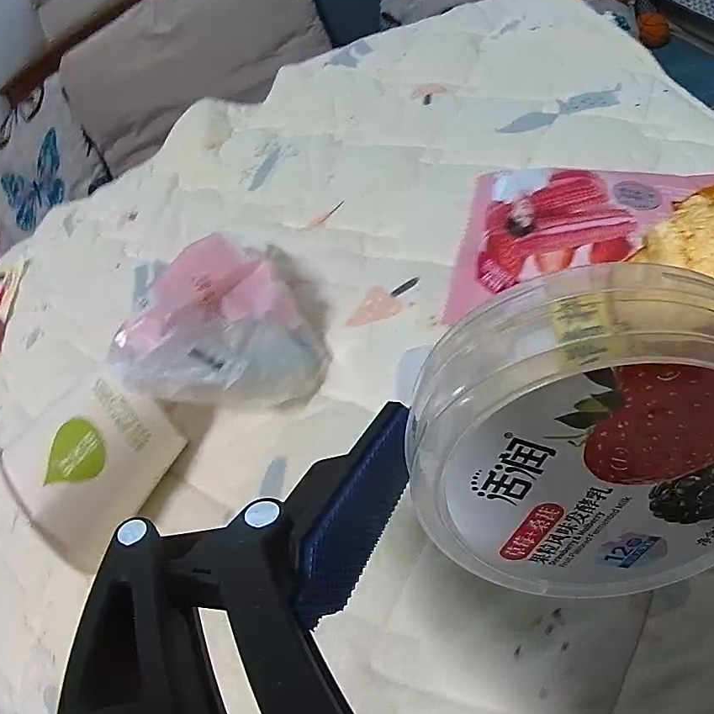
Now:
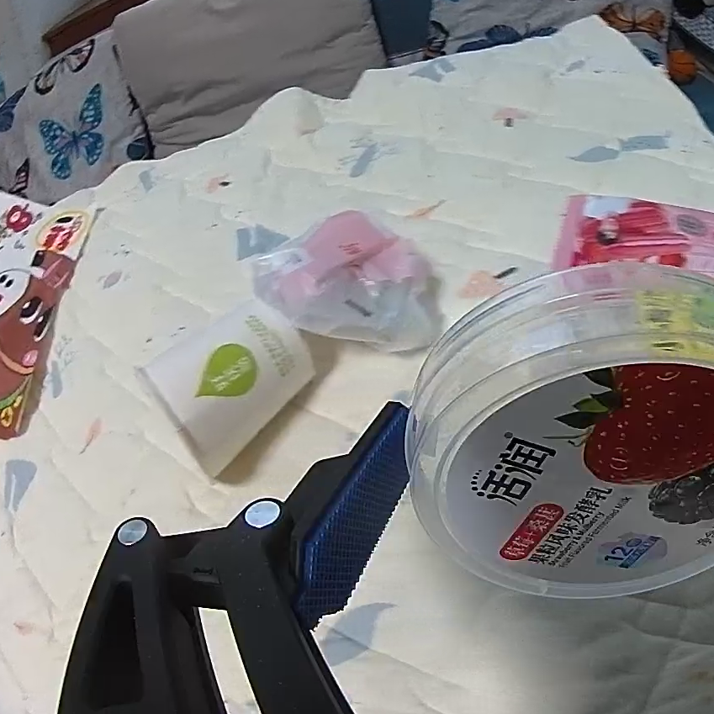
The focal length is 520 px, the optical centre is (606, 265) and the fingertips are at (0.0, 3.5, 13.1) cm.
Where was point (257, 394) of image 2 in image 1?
[110, 476]
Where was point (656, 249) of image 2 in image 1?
[588, 234]
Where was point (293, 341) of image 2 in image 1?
[145, 407]
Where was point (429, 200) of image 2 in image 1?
[327, 205]
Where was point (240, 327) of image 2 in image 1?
[87, 396]
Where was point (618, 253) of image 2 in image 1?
[535, 246]
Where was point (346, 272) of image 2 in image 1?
[199, 312]
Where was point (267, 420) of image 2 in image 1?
[143, 497]
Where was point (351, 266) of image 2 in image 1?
[206, 304]
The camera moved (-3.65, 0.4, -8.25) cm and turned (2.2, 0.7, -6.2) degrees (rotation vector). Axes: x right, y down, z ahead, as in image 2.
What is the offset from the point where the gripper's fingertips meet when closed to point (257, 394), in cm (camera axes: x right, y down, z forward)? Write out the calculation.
In image 1: (110, 476)
Lens distortion: too large to triangulate
Depth ≈ 19.0 cm
Right of the camera ≈ -15.7 cm
Down from the camera ≈ 5.8 cm
From the fingertips = (right, down, depth) − fingertips = (-15.7, 5.8, 19.0) − (0.0, 3.5, 13.1) = (-15.7, 2.3, 5.9) cm
Between the fingers? no
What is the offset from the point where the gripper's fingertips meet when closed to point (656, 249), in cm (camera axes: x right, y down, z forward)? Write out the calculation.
In image 1: (588, 234)
Lens distortion: small
Corrected for the turn = (588, 234) rotated by (-2.2, -0.7, 6.2) degrees = (584, 252)
Parallax in x = 584 − 656 = -72 px
Pixels from centre = 584 − 606 = -22 px
Depth = (focal length × move right − pixels from centre × move ahead) / parallax = (520 × (-3.65) − (-22) × (-8.25)) / (-72) = (-1898 − 181.5) / (-72) = -2079.5 / (-72) = 28.9 cm
Right of the camera = (x − centre x) × depth / focal length = (656 − 606) × 28.9 / 520 = 2.8 cm
Down from the camera = (y − centre y) × depth / focal length = (249 − 265) × 28.9 / 520 = -0.9 cm
From the fingertips = (right, down, depth) − fingertips = (2.8, -0.9, 28.9) − (0.0, 3.5, 13.1) = (2.8, -4.4, 15.8) cm
Between the fingers? no
